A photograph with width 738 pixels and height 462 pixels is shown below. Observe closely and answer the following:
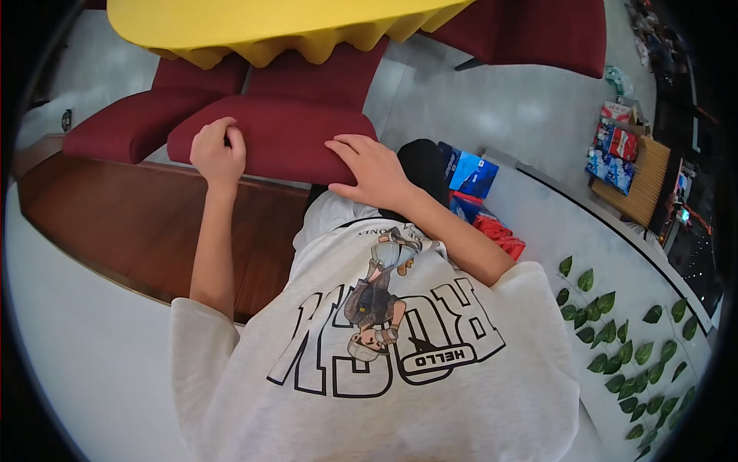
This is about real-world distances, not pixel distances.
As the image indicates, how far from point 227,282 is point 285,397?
0.235 m

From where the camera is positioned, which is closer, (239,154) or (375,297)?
(375,297)

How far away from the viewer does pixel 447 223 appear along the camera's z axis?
1.092ft

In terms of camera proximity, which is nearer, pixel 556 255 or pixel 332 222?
pixel 332 222

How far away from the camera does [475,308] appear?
0.733ft

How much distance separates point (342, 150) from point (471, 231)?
0.771 feet

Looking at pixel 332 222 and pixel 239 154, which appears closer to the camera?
pixel 239 154

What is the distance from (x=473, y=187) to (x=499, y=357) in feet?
3.992

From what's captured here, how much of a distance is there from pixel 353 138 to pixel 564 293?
966mm

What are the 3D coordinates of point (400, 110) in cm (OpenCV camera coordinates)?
(17.3, -67.5, 125.4)

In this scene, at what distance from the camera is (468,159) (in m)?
1.168

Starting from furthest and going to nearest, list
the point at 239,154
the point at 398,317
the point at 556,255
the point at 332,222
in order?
the point at 556,255 → the point at 332,222 → the point at 239,154 → the point at 398,317

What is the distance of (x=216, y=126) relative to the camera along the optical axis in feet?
0.858

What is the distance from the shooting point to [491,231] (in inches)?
36.74

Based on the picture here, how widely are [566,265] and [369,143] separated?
0.909m

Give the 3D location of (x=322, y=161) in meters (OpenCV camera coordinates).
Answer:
(-0.078, -0.105, 0.366)

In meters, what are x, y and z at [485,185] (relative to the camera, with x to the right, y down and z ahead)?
(0.671, -0.243, 1.259)

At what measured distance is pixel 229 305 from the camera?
31.4 centimetres

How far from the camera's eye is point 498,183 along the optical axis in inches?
48.44

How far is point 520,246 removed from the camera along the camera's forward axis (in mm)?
938

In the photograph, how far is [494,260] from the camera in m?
0.317

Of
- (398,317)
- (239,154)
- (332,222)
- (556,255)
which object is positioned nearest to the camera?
(398,317)

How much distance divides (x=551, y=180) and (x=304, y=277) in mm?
1216
